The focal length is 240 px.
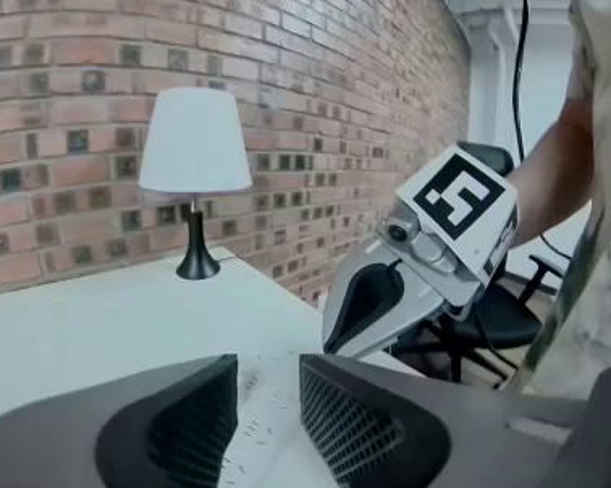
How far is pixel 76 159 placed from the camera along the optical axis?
0.327m

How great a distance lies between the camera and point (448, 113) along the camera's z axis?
164.6 cm

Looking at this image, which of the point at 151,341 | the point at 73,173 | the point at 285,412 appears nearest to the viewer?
the point at 285,412

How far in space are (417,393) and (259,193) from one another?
0.650 m

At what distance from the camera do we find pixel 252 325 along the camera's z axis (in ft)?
1.171

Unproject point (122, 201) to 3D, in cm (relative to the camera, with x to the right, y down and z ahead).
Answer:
(-38.1, -9.1, 41.7)

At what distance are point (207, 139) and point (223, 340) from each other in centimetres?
30.7

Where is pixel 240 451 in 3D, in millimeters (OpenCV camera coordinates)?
(-52, 191, 178)

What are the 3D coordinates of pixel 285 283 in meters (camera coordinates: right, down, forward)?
(-0.070, 0.141, 0.859)

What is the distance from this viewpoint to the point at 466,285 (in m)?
0.174

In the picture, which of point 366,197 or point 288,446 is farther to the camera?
point 366,197

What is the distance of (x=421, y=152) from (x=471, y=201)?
4.807 feet

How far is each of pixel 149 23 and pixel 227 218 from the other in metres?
0.502

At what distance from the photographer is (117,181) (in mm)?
399

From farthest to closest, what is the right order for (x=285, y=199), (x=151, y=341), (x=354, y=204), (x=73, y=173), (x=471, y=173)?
(x=354, y=204), (x=285, y=199), (x=73, y=173), (x=151, y=341), (x=471, y=173)

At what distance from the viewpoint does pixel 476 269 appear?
0.500 ft

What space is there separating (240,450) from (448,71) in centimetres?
229.0

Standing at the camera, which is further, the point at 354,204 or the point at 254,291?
the point at 354,204

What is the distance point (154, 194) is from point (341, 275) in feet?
1.497

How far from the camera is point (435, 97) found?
140.2 centimetres

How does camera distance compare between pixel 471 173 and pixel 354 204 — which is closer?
pixel 471 173

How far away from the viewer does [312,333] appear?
357mm

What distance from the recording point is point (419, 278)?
0.642 ft
